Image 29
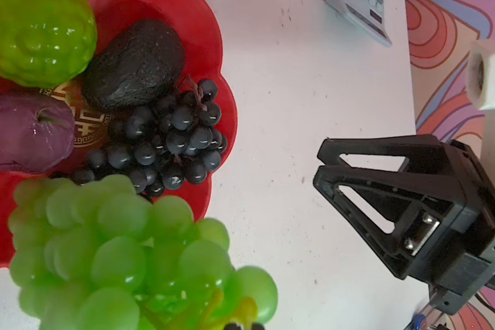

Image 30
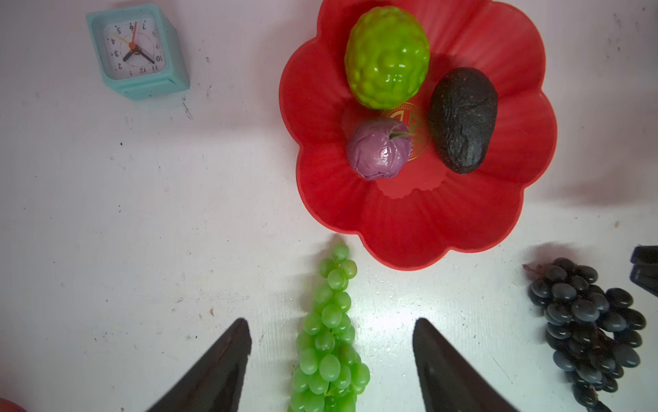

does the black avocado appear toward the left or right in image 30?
right
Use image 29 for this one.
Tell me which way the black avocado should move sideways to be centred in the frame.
right
